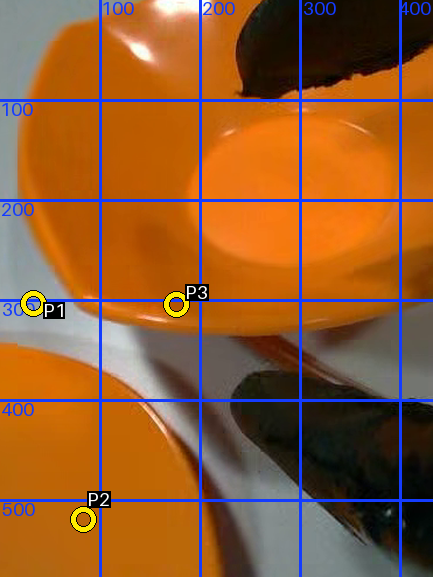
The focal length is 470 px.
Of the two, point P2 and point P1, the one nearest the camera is point P2.
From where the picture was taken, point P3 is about 11.4 cm away.
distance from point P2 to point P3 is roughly 6.8 cm
